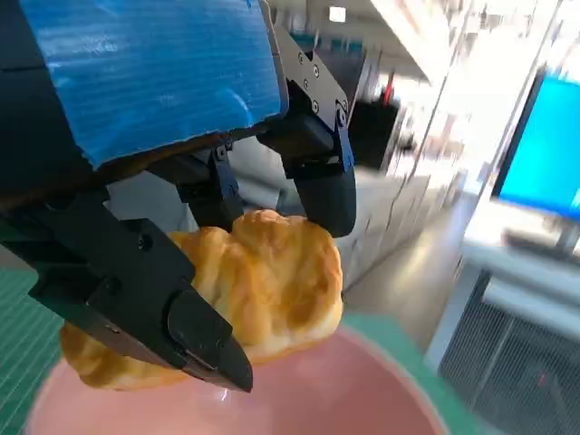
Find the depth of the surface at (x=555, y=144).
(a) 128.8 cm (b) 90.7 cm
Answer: (b) 90.7 cm
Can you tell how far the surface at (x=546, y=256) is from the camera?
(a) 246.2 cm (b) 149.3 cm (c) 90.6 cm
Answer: (c) 90.6 cm
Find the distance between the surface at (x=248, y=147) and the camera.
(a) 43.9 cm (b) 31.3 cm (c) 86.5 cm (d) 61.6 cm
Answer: (c) 86.5 cm
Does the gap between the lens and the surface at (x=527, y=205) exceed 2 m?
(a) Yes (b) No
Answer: (b) No
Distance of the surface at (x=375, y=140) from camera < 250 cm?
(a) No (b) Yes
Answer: (b) Yes
